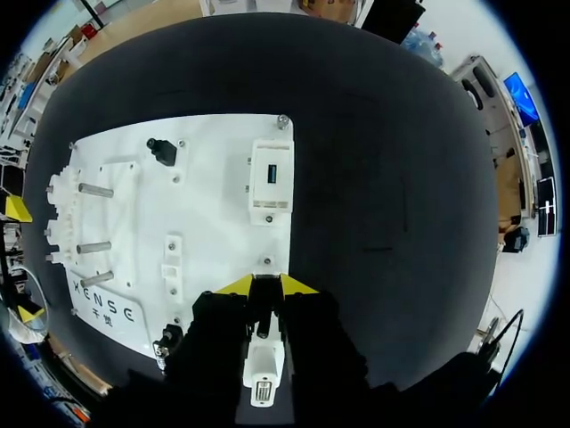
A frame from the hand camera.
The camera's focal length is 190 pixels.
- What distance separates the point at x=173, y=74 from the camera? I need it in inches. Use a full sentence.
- The range from the camera to the point at x=173, y=74 is 5.9 inches.
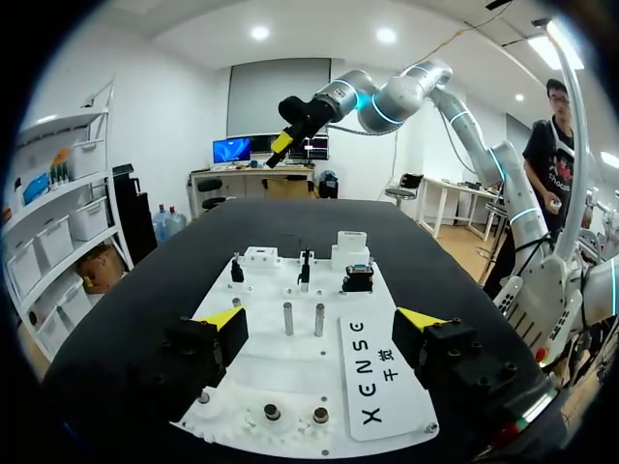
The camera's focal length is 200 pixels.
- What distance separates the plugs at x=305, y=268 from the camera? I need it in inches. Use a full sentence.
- The range from the camera to the plugs at x=305, y=268 is 10.5 inches.
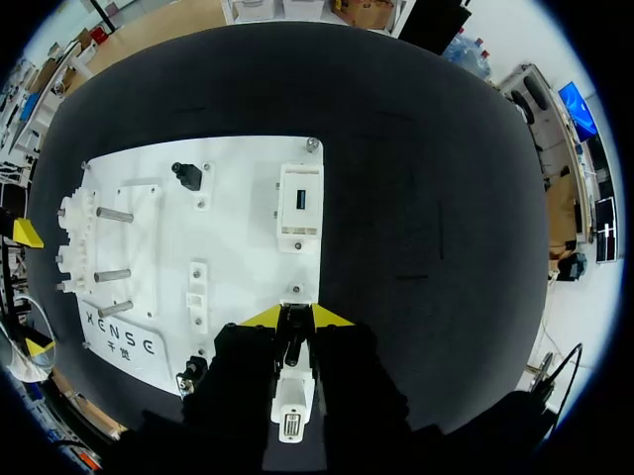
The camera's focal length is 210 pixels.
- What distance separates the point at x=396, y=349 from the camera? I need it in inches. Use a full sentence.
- The range from the camera to the point at x=396, y=349 is 6.2 inches.
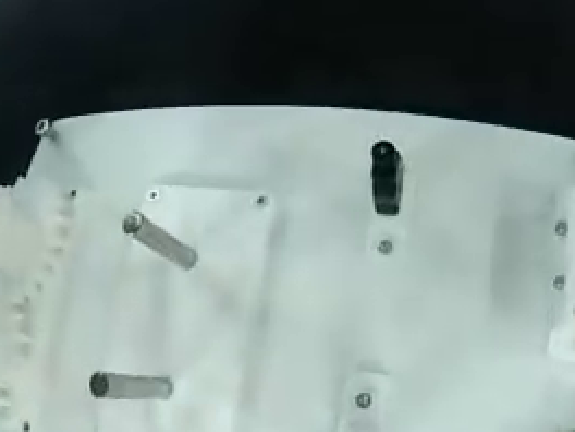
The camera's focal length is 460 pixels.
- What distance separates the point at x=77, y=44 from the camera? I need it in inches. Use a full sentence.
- The range from the camera to the point at x=77, y=44 is 10.9 inches.
